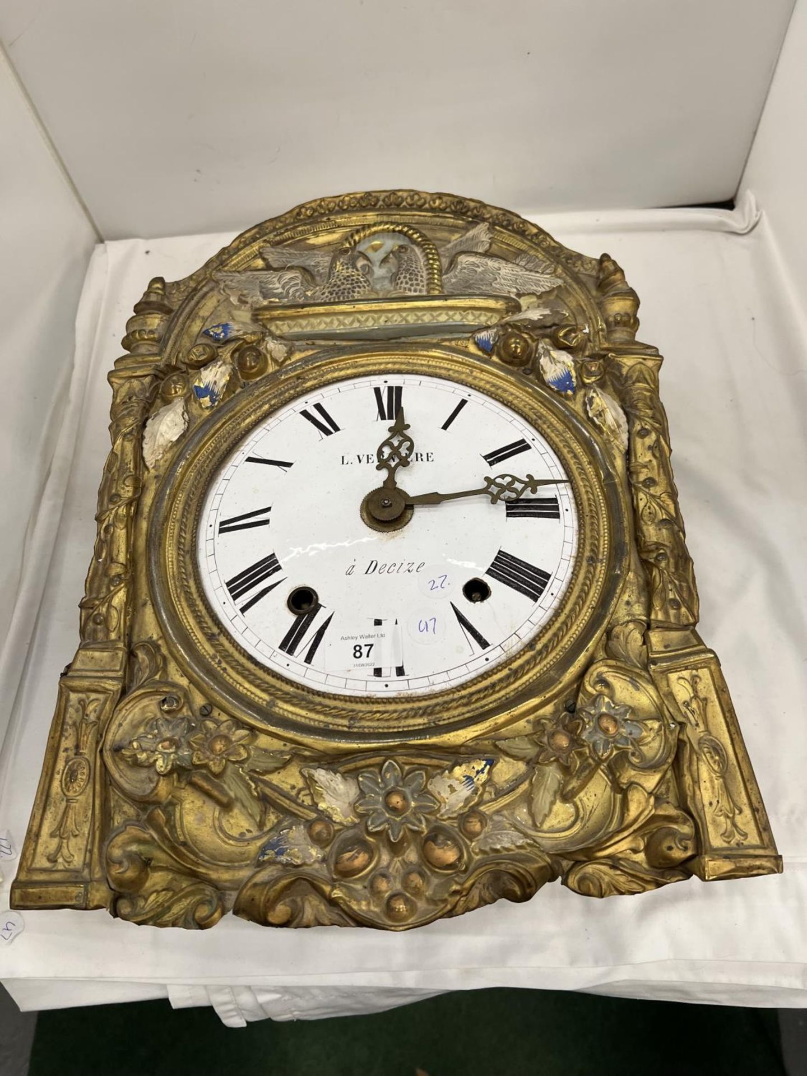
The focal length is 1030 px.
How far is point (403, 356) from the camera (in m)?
0.683
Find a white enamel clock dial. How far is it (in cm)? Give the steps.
Location: (392, 576)
Endpoints: (198, 556), (576, 521)
Span in pixels = √((576 − 198)² + (556 − 521)²) = 380 px
True span ≈ 22.7 cm
Distance = focal length × true span ÷ span in pixels = 1030 × 22.7 ÷ 380 = 61.5 cm
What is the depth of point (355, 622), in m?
0.595
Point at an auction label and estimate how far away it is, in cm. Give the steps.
Location: (363, 647)
Endpoints: (325, 655), (399, 639)
Span in pixels = √((399 − 325)² + (655 − 639)²) = 76 px
True span ≈ 4.3 cm
Distance = focal length × true span ÷ span in pixels = 1030 × 4.3 ÷ 76 = 58.3 cm
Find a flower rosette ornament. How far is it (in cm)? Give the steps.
Location: (394, 799)
Endpoints: (357, 779), (432, 814)
Span in pixels = √((432 − 357)² + (814 − 779)²) = 83 px
True span ≈ 4.4 cm
Distance = focal length × true span ÷ span in pixels = 1030 × 4.4 ÷ 83 = 54.6 cm
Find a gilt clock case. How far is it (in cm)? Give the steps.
Location: (389, 594)
Endpoints: (329, 922), (453, 196)
Span in pixels = √((453 − 329)² + (922 − 196)²) = 737 px
True span ≈ 42.9 cm
Distance = focal length × true span ÷ span in pixels = 1030 × 42.9 ÷ 737 = 60.0 cm
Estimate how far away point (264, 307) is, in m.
0.722
